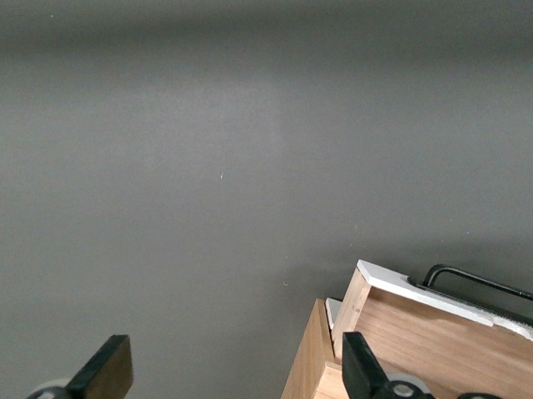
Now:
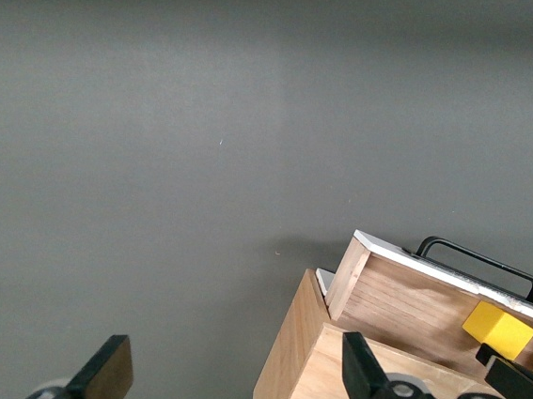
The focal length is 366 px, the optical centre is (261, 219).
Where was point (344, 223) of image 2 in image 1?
[352, 250]
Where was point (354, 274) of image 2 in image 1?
[356, 309]
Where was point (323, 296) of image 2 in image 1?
[330, 330]
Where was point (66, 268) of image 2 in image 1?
[80, 307]
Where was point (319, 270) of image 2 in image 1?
[328, 300]
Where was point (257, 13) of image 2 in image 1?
[248, 48]
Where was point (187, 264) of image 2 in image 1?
[196, 298]
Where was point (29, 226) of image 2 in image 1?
[45, 268]
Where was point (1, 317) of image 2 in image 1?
[23, 357]
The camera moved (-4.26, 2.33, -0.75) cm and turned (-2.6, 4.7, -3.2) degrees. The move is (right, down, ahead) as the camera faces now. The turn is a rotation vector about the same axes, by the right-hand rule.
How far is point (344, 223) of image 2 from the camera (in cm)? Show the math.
Same point in image 1: (352, 250)
Lens distortion: small
Corrected for the turn = (352, 250) rotated by (2.6, -4.7, 3.2) degrees = (319, 237)
Shift in x = 319 - 344 = -25 px
Pixels from centre = 319 - 261 = 58 px
Depth = (focal length * move right - pixels from centre * move ahead) / shift = (366 * (-4.26) - 58 * (-0.75)) / (-25) = (-1559.16 - (-43.5)) / (-25) = -1515.66 / (-25) = 60.6 cm
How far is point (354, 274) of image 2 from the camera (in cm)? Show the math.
Same point in image 1: (356, 309)
Lens distortion: small
Corrected for the turn = (356, 309) rotated by (2.6, -4.7, 3.2) degrees = (319, 294)
Shift in x = 319 - 354 = -35 px
Pixels from centre = 319 - 261 = 58 px
Depth = (focal length * move right - pixels from centre * move ahead) / shift = (366 * (-4.26) - 58 * (-0.75)) / (-35) = (-1559.16 - (-43.5)) / (-35) = -1515.66 / (-35) = 43.3 cm
